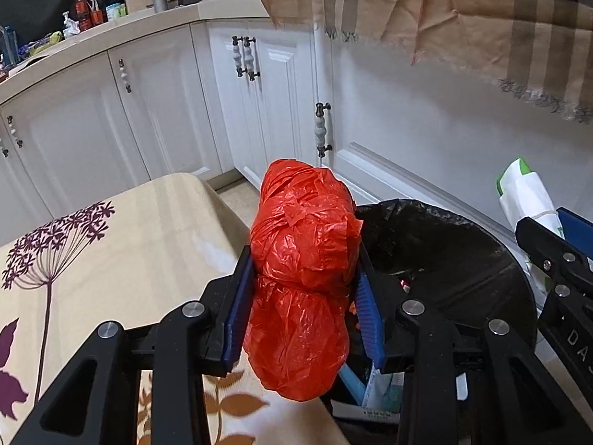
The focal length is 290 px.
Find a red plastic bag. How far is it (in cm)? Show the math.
Pixel: (304, 233)
Endpoints: (256, 276), (349, 286)
Span in pixels = √((349 - 256)² + (286 - 276)²) = 94 px
True span ≈ 3.3 cm
Depth = focal length · true span / span in pixels = 290 · 3.3 / 94 = 10.2 cm
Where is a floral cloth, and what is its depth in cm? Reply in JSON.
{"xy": [147, 246], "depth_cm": 21.5}
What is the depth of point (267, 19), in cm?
58.8
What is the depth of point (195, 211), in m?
0.246
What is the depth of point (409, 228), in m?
0.345
